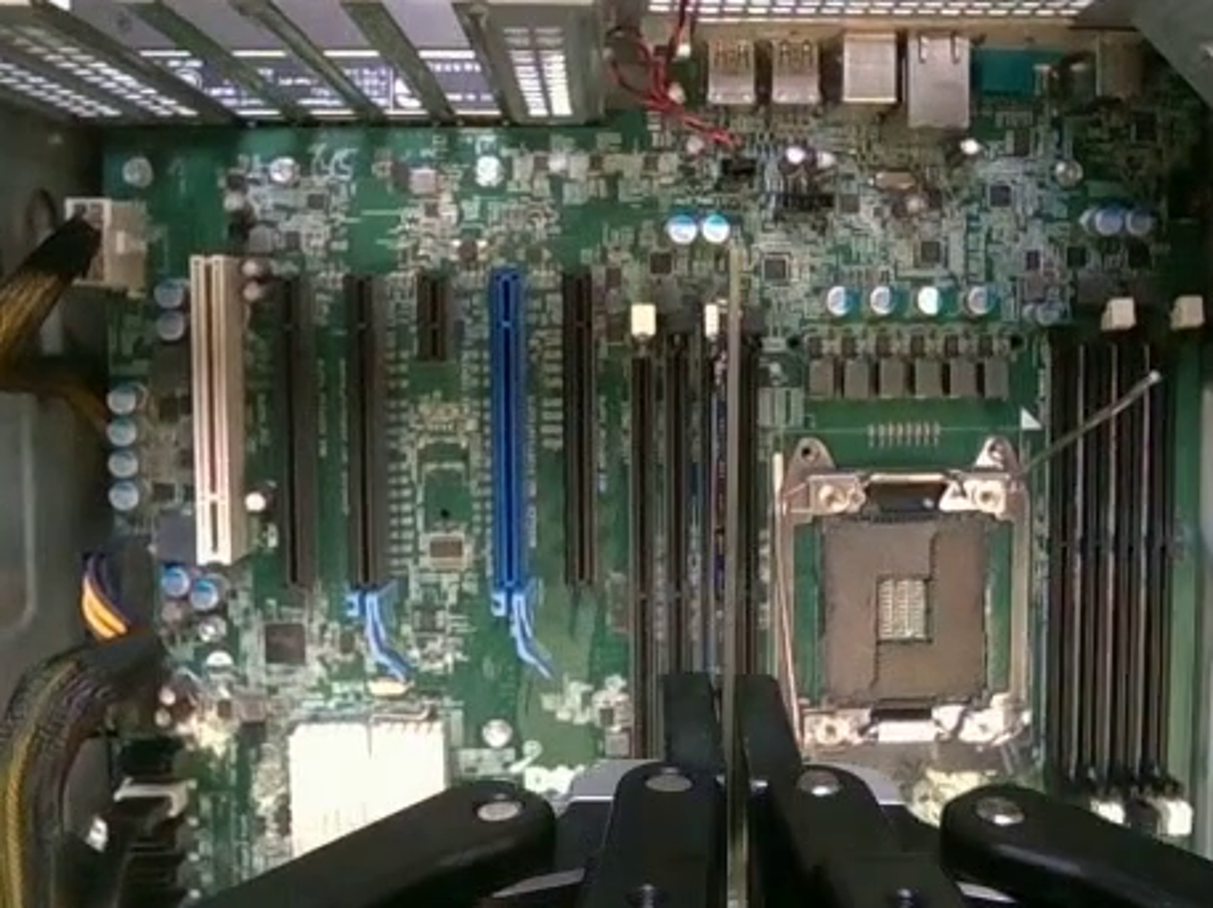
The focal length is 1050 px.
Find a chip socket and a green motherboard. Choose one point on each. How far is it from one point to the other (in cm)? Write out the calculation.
Chip socket: at (903, 582), depth ≈ 31.0 cm
Green motherboard: at (521, 335), depth ≈ 29.9 cm
Gap across the image ≈ 13.4 cm
Depth gap = 31.0 - 29.9 = 1.1 cm
Distance = √(gap across the image² + depth gap²) = √(13.4² + 1.1²) = 13.4 cm
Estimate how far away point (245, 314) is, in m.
0.299
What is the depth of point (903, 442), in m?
0.309
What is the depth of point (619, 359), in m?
0.306
